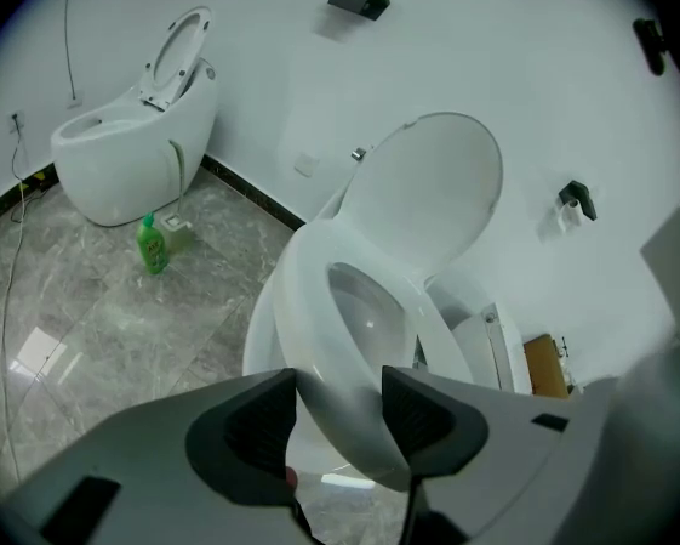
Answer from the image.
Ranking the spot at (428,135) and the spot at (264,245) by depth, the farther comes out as the spot at (264,245).
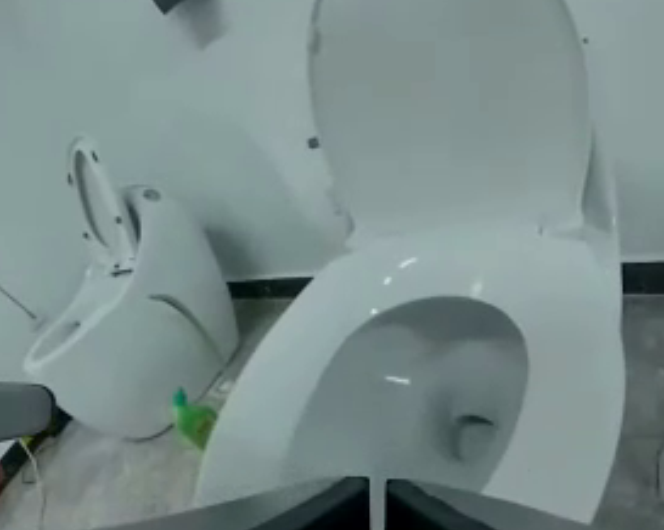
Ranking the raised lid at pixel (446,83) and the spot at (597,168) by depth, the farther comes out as the raised lid at pixel (446,83).
